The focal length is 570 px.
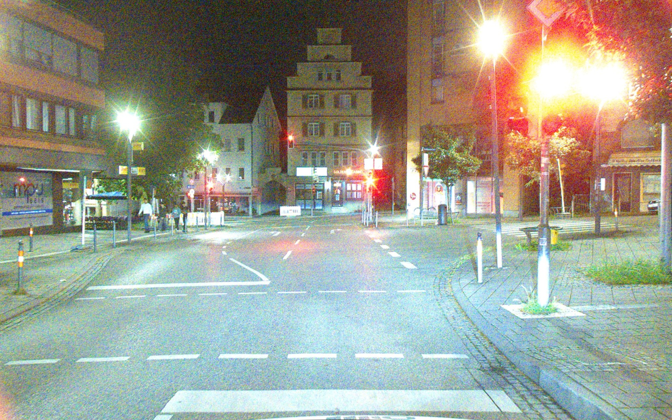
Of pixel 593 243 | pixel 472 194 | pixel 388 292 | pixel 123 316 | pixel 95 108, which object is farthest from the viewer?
pixel 472 194

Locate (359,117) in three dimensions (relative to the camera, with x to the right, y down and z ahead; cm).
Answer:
(207, -945, 6270)

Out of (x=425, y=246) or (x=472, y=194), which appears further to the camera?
(x=472, y=194)

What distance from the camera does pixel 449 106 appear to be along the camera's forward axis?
4009 cm

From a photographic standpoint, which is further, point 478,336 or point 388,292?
point 388,292

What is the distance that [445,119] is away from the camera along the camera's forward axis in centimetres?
4076

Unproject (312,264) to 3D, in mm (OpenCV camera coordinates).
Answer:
(-761, 1428, 14551)

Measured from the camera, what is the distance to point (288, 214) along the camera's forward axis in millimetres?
61020

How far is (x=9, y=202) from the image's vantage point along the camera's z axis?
79.1 ft

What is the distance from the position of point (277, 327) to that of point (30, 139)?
22550mm

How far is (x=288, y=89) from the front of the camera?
63.2 metres

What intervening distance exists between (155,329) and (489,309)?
14.9 feet

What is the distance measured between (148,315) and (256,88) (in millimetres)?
60526

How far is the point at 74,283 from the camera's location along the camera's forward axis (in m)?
11.9

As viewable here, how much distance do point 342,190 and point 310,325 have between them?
57.5 meters

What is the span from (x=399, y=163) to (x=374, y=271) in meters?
57.1

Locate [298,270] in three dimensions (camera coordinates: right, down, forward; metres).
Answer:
(-1.02, 1.44, 13.38)

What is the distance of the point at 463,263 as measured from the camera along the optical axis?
45.3 feet

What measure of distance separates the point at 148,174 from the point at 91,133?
397 cm

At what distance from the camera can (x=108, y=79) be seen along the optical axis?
34586 millimetres

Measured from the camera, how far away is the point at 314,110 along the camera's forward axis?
2489 inches

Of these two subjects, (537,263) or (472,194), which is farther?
(472,194)

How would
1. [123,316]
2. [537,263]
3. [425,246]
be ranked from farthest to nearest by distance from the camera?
1. [425,246]
2. [537,263]
3. [123,316]
